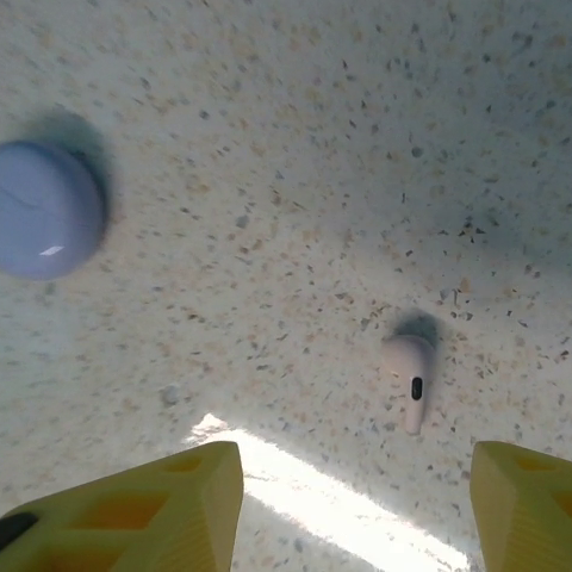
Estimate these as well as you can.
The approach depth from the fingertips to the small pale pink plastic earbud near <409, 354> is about 2.0 in.
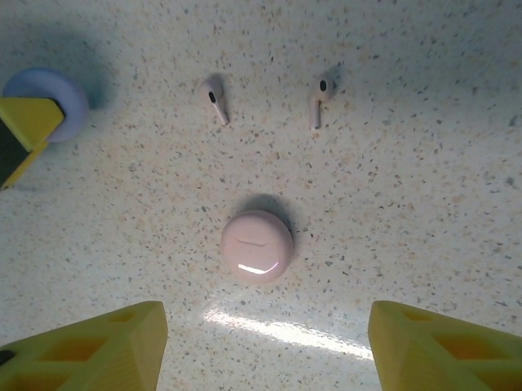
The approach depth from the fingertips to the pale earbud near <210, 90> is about 6.1 in.
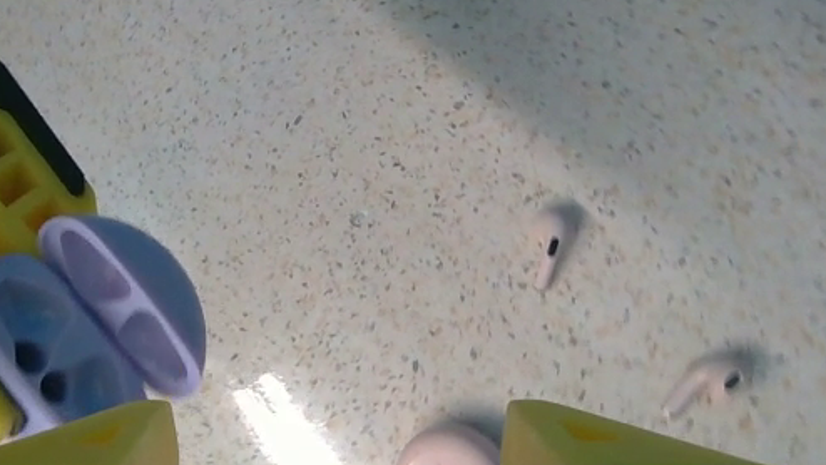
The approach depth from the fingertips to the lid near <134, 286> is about 1.6 in.
